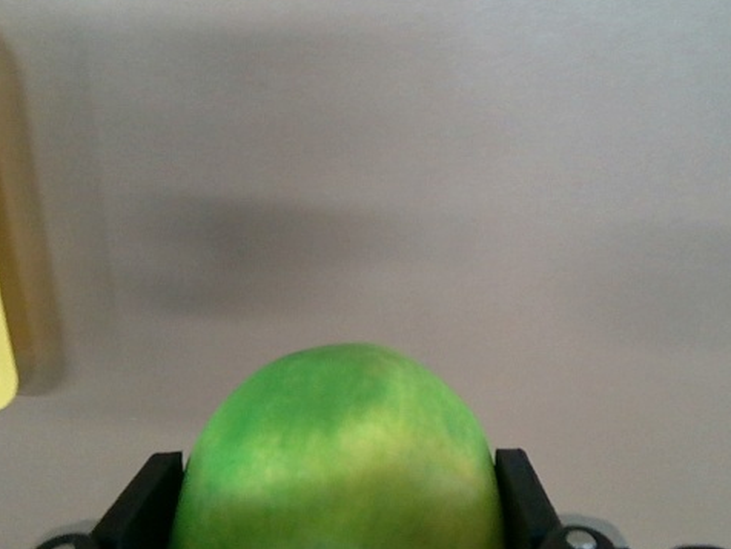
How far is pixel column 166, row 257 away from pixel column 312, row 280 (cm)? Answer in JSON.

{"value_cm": 9.5}

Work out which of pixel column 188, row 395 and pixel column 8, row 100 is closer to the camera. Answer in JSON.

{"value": "pixel column 8, row 100"}

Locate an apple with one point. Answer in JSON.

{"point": [344, 486]}

